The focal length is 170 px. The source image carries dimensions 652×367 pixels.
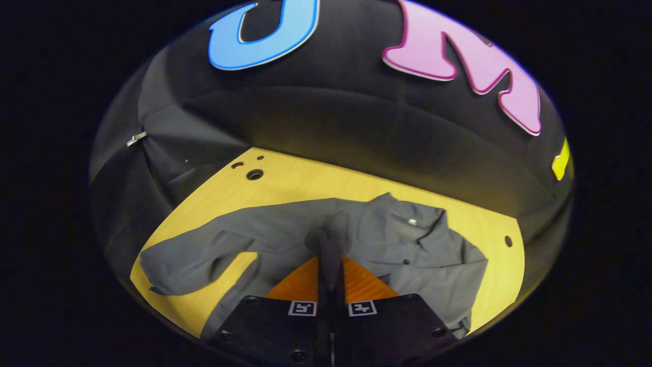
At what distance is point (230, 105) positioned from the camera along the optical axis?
0.348 meters

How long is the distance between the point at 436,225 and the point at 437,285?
0.159 m

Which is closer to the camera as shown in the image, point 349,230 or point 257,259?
point 257,259

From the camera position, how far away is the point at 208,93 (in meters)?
0.302

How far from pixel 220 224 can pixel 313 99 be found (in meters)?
0.333

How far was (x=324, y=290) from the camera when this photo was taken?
87 mm

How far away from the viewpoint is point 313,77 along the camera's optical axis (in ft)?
0.763

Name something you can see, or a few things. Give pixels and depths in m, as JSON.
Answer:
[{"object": "yellow wooden table", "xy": [305, 183], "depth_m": 0.428}, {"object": "dark grey buttoned shirt", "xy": [407, 255], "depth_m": 0.266}]

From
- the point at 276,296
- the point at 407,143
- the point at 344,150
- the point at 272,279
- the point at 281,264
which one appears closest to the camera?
the point at 276,296

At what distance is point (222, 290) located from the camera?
0.187 meters

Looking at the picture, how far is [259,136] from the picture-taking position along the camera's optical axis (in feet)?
1.506

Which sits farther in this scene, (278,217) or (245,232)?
(278,217)

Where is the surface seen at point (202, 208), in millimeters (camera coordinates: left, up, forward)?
(332, -64, 340)

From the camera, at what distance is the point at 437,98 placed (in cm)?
18.5

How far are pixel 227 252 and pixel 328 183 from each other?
0.309 m

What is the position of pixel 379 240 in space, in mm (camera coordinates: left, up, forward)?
(-103, -119, 294)

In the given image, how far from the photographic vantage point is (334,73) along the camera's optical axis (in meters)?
0.217

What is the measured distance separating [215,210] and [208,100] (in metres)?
0.378
